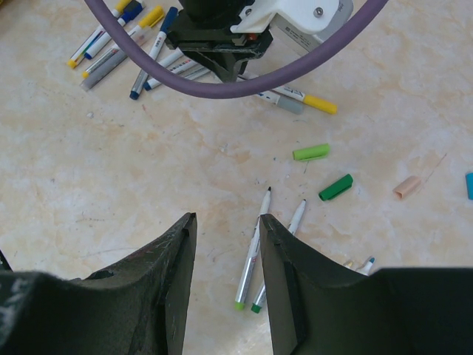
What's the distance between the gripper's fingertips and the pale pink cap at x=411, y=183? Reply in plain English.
Something like 27.0 cm.
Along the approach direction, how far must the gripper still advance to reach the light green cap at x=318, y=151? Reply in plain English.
15.9 cm forward.
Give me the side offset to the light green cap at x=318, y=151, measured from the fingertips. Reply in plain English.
That's 9.9 cm to the right.
